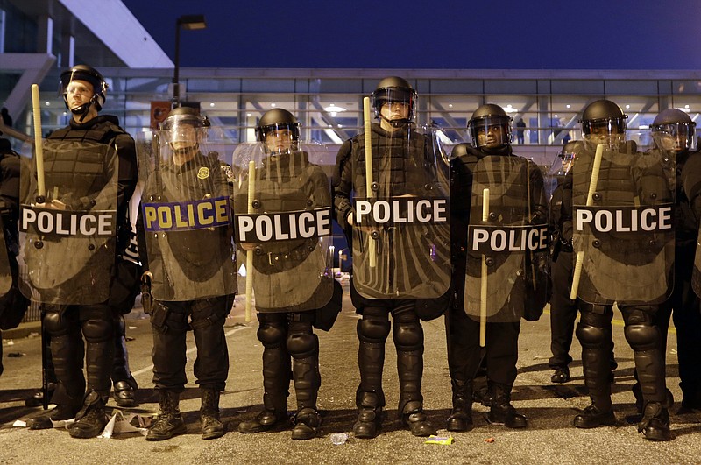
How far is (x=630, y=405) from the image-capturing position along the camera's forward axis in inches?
209

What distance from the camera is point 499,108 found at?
202 inches

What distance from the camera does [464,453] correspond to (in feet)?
13.3

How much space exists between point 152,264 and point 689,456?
3520 mm

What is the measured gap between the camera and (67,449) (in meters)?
4.25

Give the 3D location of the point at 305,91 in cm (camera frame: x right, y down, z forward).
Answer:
(-200, -624, 3023)

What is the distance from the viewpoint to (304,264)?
4574mm

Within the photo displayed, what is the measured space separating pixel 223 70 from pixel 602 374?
92.5 ft

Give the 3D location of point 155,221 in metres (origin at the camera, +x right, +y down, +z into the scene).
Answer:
(-1.29, -0.08, 4.54)

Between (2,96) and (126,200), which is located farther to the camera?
(2,96)

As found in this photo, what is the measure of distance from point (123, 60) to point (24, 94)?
622 inches

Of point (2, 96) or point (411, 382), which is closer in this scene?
point (411, 382)

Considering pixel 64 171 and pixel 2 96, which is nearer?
pixel 64 171

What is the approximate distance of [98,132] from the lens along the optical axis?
4.76 metres

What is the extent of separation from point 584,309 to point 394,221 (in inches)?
56.4

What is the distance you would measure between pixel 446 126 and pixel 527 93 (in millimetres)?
4090

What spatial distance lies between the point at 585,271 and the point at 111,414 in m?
3.58

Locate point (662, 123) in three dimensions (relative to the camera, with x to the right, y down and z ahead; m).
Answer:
(2.41, -0.84, 5.27)

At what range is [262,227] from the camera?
14.8 feet

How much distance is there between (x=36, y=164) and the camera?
4.56 metres

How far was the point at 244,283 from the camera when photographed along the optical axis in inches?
183
